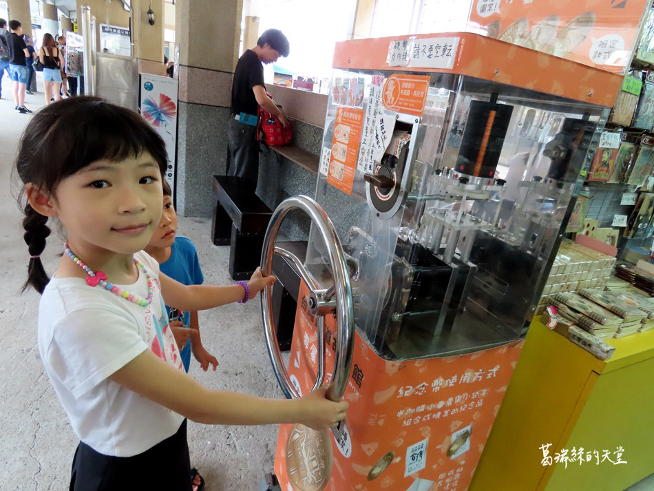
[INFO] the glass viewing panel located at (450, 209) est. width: 23 inches.
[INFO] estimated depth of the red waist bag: 133 inches.
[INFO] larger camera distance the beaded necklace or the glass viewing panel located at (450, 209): The glass viewing panel.
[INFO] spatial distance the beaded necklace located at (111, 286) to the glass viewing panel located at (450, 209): 27 inches.
